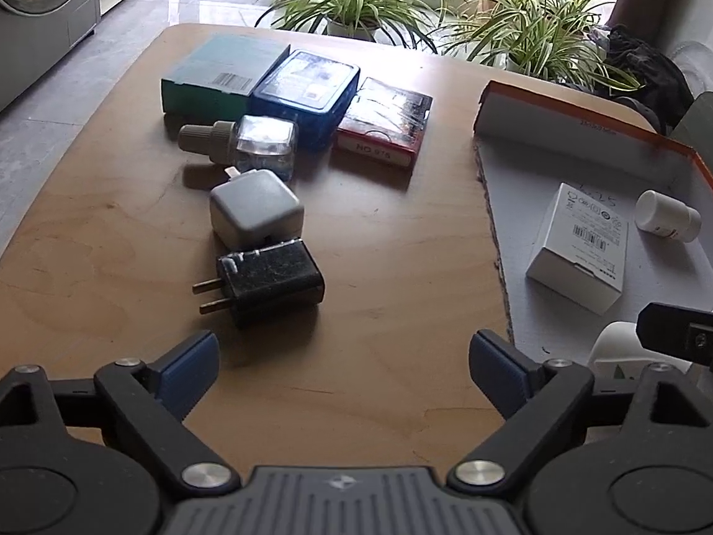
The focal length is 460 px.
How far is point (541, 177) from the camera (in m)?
0.336
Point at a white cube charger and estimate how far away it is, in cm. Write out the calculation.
Position in the image: (255, 210)
Endpoints: (211, 220), (298, 198)
Size in the image = sqrt((298 - 211)^2 + (220 - 198)^2) = 90 px
Physical size ≈ 4.7 cm
Depth = focal length * physical size / size in the image = 460 * 4.7 / 90 = 24.0 cm
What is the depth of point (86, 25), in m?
1.088
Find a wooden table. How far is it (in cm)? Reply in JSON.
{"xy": [112, 254], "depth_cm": 23.0}
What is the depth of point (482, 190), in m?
0.318
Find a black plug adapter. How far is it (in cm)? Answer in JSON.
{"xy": [270, 282], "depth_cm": 21.0}
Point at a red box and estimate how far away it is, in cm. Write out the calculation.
Position in the image: (385, 123)
Endpoints: (347, 110), (423, 136)
Size in the image = sqrt((423 - 347)^2 + (136 - 110)^2) = 80 px
Physical size ≈ 5.7 cm
Depth = focal length * physical size / size in the image = 460 * 5.7 / 80 = 32.8 cm
